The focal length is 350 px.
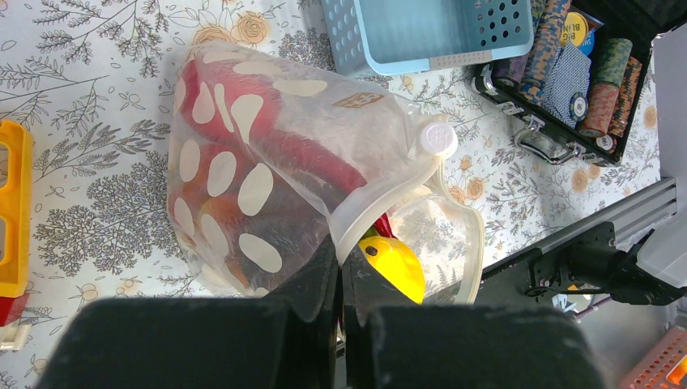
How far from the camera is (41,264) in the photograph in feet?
0.937

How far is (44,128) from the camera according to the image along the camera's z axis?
10.95 inches

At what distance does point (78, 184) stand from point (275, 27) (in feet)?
0.745

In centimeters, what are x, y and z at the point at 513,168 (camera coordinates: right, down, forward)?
(23.9, -4.3, 49.4)

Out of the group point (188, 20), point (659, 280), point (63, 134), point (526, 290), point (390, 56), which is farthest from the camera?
point (526, 290)

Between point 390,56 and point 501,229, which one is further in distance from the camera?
point 501,229

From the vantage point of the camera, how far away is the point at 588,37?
0.508m

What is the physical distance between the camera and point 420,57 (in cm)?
41.2

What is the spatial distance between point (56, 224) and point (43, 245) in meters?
0.020

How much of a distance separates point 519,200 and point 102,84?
0.516m

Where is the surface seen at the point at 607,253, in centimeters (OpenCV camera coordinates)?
(38.4, 8.1, 50.5)

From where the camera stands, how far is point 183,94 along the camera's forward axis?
27.0cm

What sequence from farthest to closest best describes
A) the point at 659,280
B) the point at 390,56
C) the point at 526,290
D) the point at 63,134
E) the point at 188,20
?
the point at 526,290, the point at 659,280, the point at 390,56, the point at 188,20, the point at 63,134

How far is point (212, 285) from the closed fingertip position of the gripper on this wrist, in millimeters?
233

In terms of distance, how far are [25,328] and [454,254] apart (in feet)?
1.433

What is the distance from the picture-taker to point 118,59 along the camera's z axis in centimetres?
29.4

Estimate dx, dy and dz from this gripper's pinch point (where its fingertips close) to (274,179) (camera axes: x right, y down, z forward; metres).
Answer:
(-0.031, -0.027, 0.015)

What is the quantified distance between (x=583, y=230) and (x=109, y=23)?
679mm

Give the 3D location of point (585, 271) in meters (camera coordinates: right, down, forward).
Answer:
(0.362, 0.110, 0.520)

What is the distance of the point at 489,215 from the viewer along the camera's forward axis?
0.484m

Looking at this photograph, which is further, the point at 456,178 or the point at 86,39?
the point at 456,178

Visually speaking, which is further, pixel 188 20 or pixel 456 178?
pixel 456 178

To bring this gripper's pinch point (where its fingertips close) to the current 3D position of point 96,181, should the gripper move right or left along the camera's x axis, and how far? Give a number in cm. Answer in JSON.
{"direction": "left", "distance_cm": 21.1}

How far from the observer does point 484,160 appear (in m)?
0.470

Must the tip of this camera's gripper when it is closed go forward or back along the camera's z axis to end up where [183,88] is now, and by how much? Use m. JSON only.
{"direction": "forward", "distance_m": 0.123}

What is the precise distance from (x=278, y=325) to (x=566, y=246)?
622 millimetres

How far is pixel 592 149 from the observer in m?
0.505
